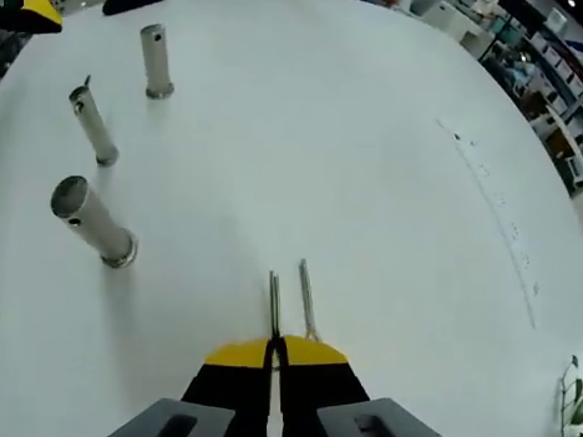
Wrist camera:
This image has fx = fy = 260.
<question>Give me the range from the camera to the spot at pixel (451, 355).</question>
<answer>about 0.157 m</answer>
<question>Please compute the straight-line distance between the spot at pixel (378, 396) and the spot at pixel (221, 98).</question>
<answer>about 0.255 m</answer>
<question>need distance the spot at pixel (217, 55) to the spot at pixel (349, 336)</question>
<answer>about 0.284 m</answer>
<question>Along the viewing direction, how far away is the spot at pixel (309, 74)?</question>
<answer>about 0.252 m</answer>
